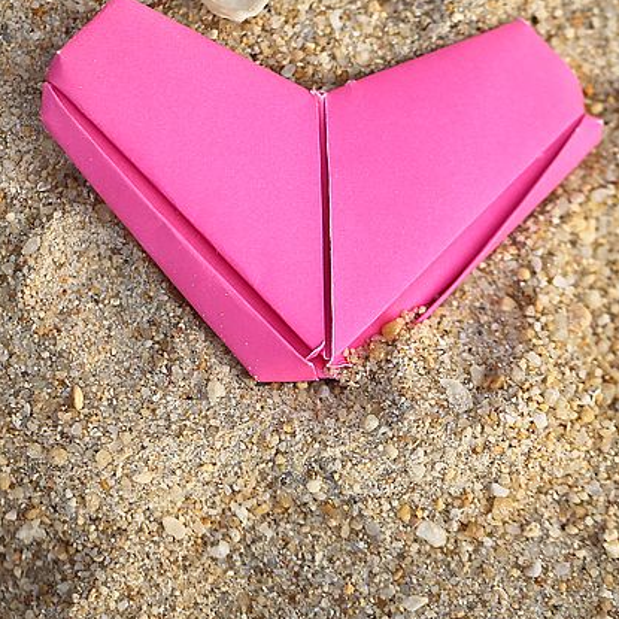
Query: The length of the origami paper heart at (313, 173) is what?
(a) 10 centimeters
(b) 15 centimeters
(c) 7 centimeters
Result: (c) 7 centimeters
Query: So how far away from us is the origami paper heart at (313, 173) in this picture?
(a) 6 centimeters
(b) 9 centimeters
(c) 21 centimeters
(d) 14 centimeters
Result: (c) 21 centimeters
